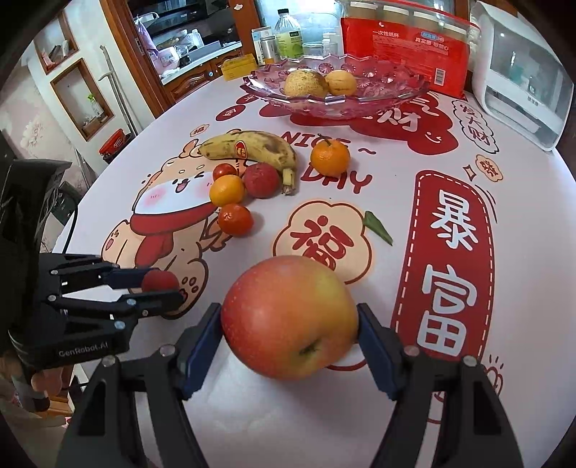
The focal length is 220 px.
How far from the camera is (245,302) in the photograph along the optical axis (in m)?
0.093

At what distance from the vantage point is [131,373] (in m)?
0.060

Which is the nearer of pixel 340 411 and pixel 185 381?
pixel 185 381

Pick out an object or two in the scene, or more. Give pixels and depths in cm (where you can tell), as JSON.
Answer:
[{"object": "apple", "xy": [290, 317], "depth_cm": 8.6}, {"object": "glass bowl", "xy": [396, 97]}]

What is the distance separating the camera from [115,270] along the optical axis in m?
0.142

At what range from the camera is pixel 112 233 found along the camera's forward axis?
0.236 metres

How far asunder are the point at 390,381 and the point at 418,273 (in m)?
0.108

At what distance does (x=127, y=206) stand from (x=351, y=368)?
0.341 meters

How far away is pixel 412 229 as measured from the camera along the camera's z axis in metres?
0.166

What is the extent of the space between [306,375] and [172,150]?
37.3 cm

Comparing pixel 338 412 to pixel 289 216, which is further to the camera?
pixel 289 216

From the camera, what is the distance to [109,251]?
22.0 cm

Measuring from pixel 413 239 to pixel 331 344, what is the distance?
11.8cm

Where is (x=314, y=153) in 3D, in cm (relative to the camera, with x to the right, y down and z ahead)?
(2.4, -8.9, 19.5)

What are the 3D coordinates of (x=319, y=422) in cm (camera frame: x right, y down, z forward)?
(2.0, 11.4, 10.9)

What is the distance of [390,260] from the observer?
0.515 feet

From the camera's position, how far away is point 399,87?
0.790 ft

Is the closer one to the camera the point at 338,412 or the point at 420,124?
the point at 338,412
